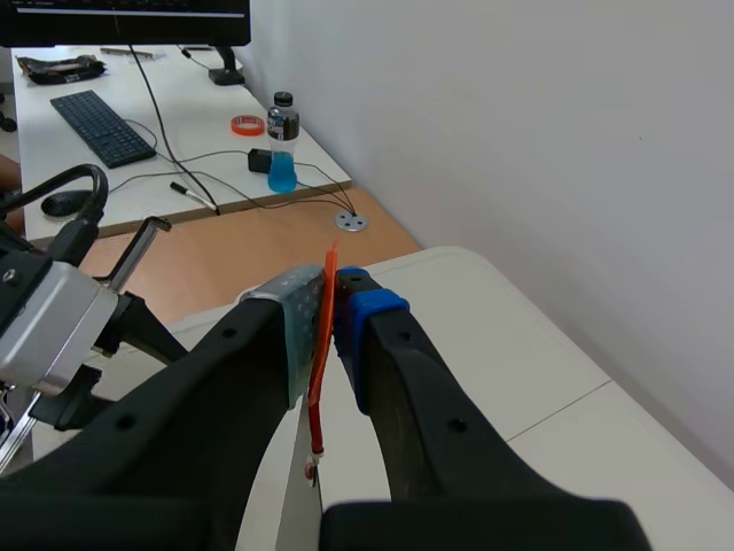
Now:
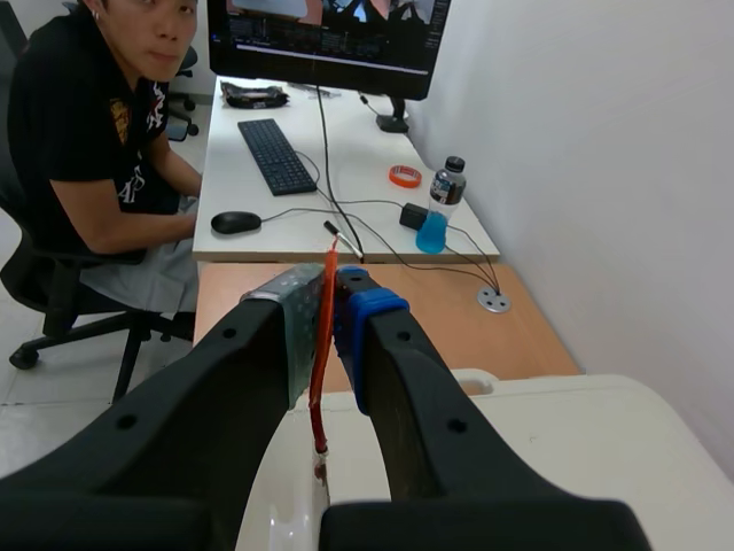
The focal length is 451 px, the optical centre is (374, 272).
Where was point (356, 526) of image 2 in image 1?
on the gripper
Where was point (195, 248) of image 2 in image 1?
[29, 237]
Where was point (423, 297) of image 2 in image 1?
[284, 233]
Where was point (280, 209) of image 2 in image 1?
[119, 180]
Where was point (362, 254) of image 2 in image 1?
[216, 206]
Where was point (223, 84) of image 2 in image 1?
[20, 59]
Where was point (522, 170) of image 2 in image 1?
[351, 95]
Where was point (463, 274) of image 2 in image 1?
[320, 205]
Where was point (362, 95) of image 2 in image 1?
[184, 50]
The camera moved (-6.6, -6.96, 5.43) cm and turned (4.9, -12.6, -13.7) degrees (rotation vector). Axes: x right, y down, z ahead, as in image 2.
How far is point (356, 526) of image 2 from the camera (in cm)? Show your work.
In image 1: it moves with the camera, so can't triangulate
Depth: about 4.3 cm
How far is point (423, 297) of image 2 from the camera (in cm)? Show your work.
In image 1: (284, 233)
Lens distortion: small
Corrected for the turn = (284, 233) rotated by (-4.9, 12.6, 13.7) degrees = (391, 264)
Parallax in y = 264 - 297 = -33 px
Pixels from centre = 264 - 272 = -8 px
Depth = (focal length * move down - pixels from centre * move ahead) / parallax = (451 * (-6.96) - (-8) * 5.43) / (-33) = (-3138.96 - (-43.44)) / (-33) = -3095.52 / (-33) = 93.8 cm
